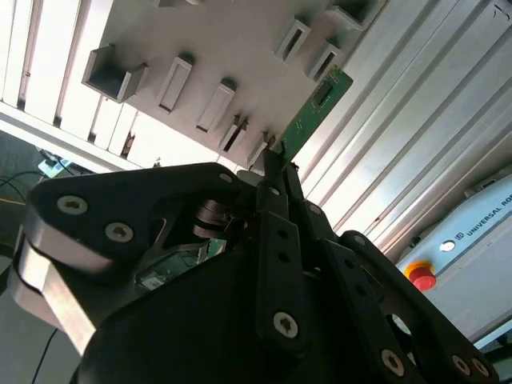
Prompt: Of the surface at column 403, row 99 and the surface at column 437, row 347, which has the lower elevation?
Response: the surface at column 403, row 99

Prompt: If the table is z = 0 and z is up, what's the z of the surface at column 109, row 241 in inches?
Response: approximately 11.1in

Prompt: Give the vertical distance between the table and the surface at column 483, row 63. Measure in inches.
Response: approximately 0.0in

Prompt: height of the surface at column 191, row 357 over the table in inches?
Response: approximately 11.9in

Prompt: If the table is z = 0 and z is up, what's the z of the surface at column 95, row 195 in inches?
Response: approximately 10.6in

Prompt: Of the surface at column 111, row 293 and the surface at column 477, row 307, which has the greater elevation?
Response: the surface at column 111, row 293

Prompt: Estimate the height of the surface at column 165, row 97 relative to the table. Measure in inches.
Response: approximately 0.7in

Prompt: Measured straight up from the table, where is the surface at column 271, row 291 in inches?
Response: approximately 11.2in

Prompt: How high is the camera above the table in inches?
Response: approximately 13.2in

